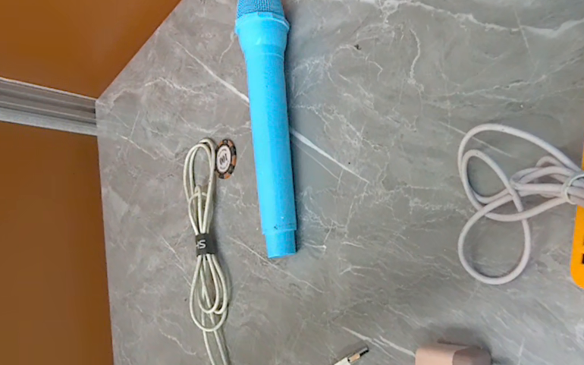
which of the point at (x=348, y=237) and the point at (x=192, y=214) does the camera see from farther away
Answer:
the point at (x=192, y=214)
Distance of the point at (x=334, y=184) from camera < 30 centimetres?
Answer:
nope
How far away does the point at (x=227, y=47) sit from the point where this was shot in centimetres? A rough figure will do. Say it as you would aloud.
Answer:
fifty-nine centimetres
Say which is nearer to the lens: the point at (x=241, y=190) or the point at (x=578, y=126).
Answer:
the point at (x=578, y=126)
How much distance separates the camera from the point at (x=186, y=335) in centimetres? A rough figure will do. Say it as you would aloud.
Answer:
sixty centimetres
Estimate the true distance between the point at (x=186, y=335) and the point at (x=334, y=184). Answer in centimetres. A rough figure will do. Say it as you would aloud.
Answer:
twenty-seven centimetres
